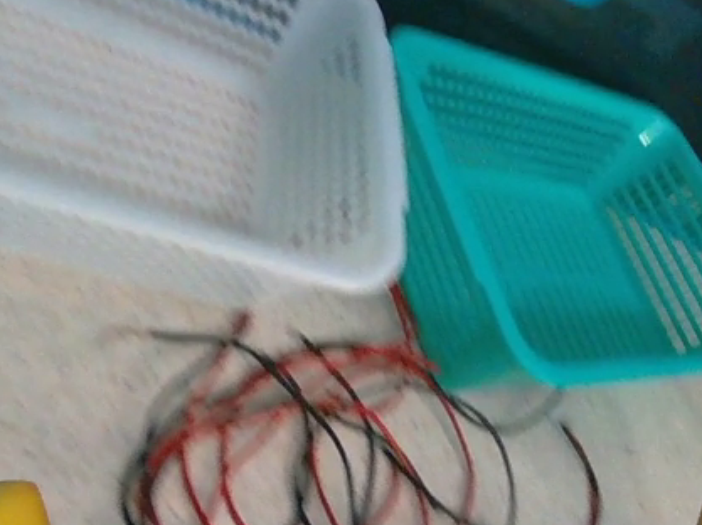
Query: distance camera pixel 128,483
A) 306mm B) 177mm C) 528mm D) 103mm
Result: A) 306mm
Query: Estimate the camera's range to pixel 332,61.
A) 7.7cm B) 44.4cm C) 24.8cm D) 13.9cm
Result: B) 44.4cm
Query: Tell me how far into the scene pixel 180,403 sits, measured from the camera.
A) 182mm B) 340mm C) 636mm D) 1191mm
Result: B) 340mm
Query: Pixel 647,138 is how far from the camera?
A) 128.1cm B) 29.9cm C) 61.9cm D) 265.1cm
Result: C) 61.9cm
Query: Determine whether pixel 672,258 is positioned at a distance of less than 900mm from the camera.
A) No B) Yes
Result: B) Yes
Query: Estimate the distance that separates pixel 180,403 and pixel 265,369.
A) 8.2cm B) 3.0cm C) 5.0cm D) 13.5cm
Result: C) 5.0cm
